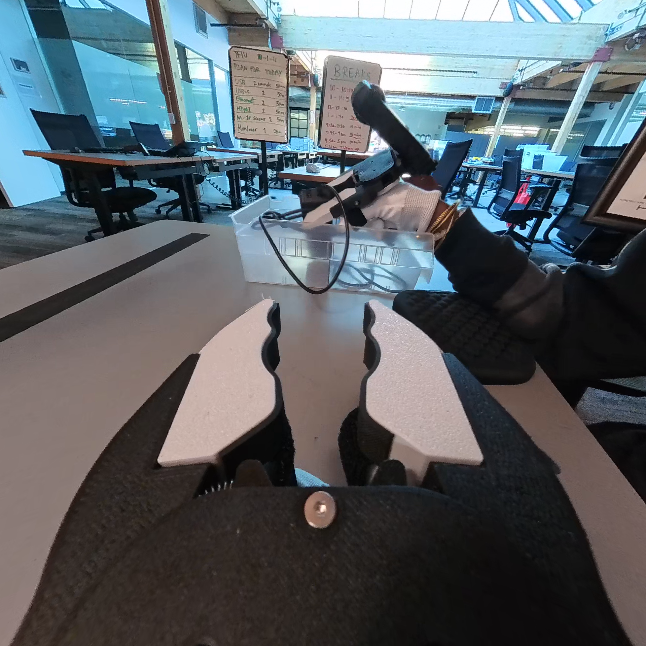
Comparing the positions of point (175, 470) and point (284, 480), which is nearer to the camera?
point (175, 470)

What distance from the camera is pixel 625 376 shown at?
0.995 feet

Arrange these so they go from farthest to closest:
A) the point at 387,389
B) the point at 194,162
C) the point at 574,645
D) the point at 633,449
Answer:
1. the point at 194,162
2. the point at 633,449
3. the point at 387,389
4. the point at 574,645

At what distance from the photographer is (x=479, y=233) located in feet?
1.122

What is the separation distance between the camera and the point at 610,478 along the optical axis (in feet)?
0.638

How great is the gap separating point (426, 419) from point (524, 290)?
342 mm

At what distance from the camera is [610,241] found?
5.682ft

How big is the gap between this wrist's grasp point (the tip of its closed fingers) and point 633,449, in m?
0.339

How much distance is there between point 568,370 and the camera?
0.316 m

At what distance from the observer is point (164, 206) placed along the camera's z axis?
354.1cm

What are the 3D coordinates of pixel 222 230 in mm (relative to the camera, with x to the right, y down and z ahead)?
(-249, -228, 670)

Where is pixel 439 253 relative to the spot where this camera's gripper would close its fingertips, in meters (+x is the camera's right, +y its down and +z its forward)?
(0.160, -0.086, 0.227)

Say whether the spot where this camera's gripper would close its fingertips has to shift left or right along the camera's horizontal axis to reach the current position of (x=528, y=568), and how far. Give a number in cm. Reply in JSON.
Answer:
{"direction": "right", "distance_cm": 3.3}

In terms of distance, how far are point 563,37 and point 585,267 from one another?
739.4cm

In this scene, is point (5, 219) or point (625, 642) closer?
point (625, 642)

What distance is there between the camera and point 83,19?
142.48 inches

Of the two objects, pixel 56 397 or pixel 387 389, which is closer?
pixel 387 389

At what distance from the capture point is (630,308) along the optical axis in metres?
0.285

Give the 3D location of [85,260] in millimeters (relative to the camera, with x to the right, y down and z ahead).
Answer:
(-409, -108, 468)

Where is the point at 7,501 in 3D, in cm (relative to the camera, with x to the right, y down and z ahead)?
(-18.6, 10.6, 16.0)

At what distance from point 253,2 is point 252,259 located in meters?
7.238

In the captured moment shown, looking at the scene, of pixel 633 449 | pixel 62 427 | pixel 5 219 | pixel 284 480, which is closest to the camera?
pixel 284 480

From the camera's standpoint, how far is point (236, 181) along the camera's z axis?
391.4 cm

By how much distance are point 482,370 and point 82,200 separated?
3.058 meters

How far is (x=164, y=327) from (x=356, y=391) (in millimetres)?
234

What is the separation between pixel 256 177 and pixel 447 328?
217.91 inches

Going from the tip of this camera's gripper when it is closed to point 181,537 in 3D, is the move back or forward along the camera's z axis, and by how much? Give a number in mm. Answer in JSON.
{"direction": "back", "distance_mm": 98}
